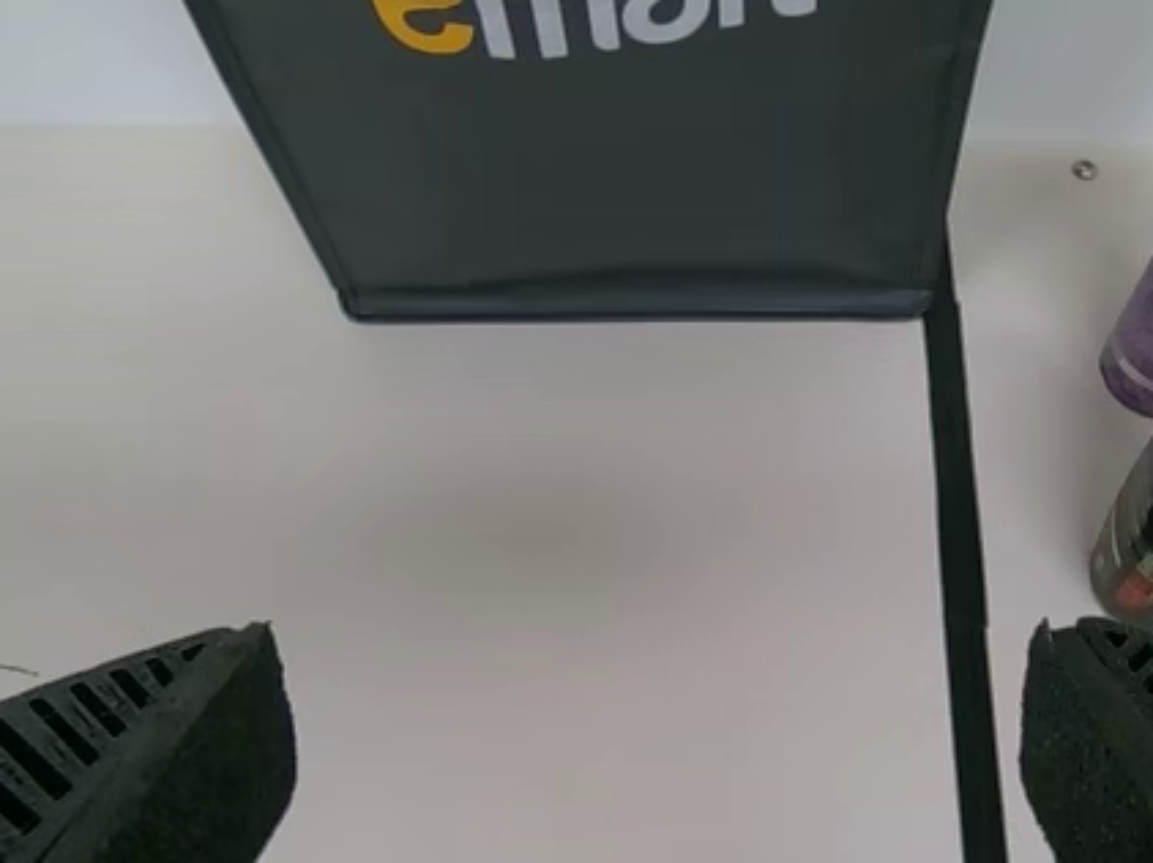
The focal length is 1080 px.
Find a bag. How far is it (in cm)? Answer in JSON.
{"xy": [509, 121], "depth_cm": 40.8}
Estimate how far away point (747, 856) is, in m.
0.427
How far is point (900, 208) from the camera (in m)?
0.476
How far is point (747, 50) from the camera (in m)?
0.383
